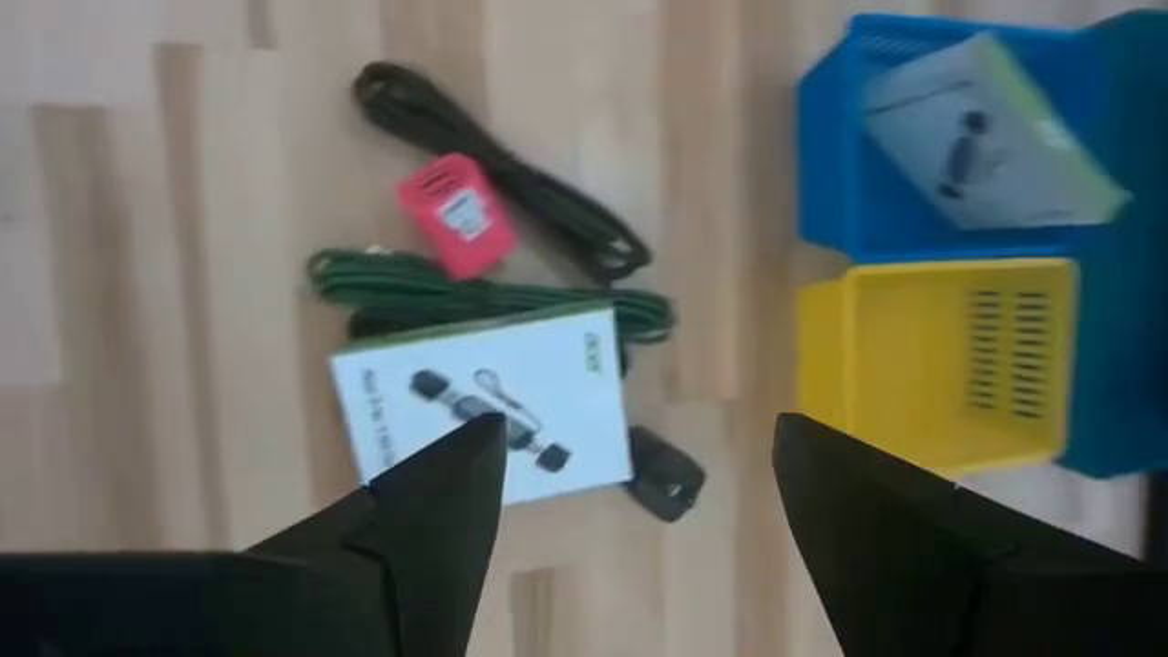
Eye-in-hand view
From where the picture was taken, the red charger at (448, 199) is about 23.3 centimetres away.
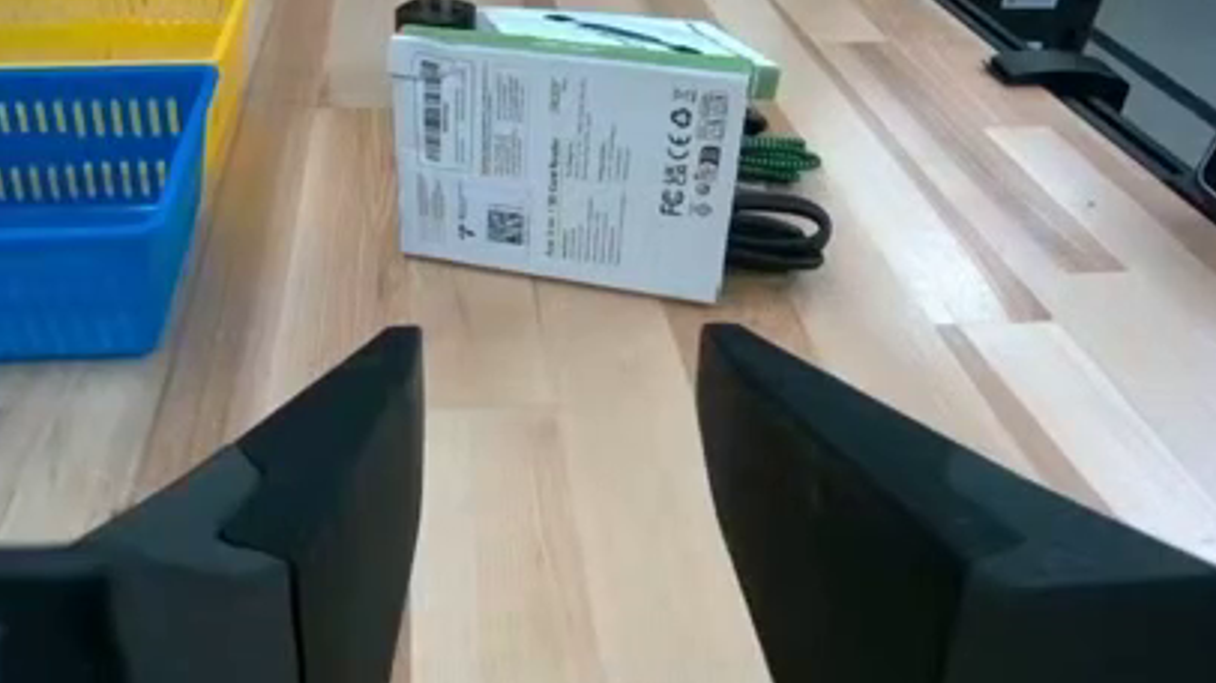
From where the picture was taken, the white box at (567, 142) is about 32.4 centimetres away.
